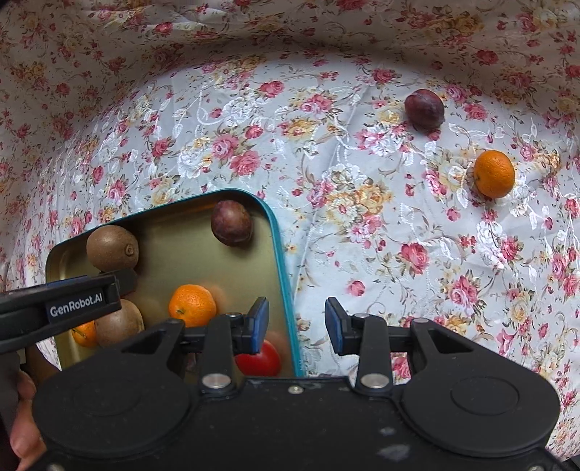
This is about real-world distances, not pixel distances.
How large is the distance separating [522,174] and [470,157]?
6.7cm

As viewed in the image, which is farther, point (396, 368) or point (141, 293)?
point (141, 293)

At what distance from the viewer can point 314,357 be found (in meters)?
0.209

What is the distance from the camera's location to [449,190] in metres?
0.217

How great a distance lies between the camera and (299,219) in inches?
9.08

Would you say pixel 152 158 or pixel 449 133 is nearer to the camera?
pixel 449 133

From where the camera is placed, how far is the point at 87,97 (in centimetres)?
29.8

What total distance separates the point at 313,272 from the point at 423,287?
9.5cm

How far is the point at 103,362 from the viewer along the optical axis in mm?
53

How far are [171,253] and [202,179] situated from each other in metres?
0.078

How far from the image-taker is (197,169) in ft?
0.823

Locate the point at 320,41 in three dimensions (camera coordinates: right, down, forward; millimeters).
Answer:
(27, -229, 254)

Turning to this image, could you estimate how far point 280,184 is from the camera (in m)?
0.237

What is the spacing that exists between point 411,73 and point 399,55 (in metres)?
0.030

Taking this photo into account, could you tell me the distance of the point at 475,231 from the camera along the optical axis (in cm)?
20.6

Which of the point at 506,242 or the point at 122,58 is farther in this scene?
the point at 122,58

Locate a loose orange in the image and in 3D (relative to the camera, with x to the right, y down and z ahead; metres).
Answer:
(494, 174), at (0.164, -0.054, 0.179)

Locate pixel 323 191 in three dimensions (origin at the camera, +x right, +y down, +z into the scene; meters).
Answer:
(0.022, -0.039, 0.227)

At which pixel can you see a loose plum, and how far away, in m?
(424,108), 0.203 m
